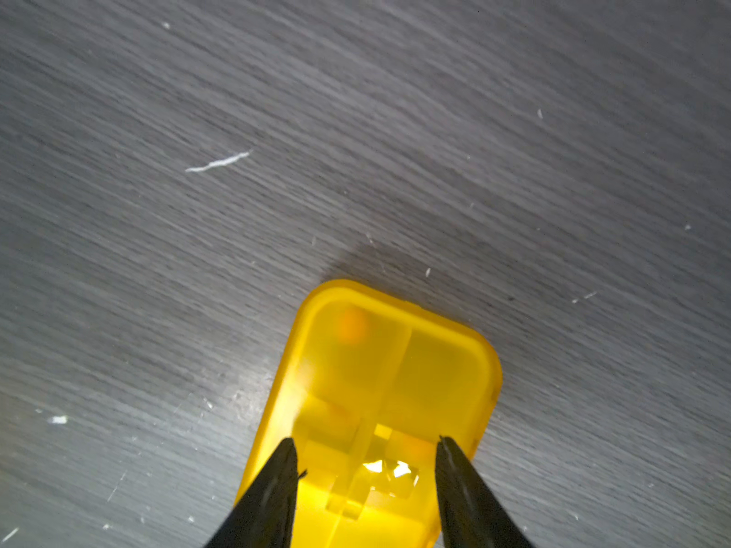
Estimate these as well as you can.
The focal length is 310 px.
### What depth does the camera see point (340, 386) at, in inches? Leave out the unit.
3.8

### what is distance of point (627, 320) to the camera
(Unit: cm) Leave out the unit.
11.0

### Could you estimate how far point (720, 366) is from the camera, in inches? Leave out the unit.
4.3

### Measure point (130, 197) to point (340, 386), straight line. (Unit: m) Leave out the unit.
0.099

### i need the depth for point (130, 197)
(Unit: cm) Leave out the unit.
11.5

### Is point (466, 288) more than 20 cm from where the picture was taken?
No.

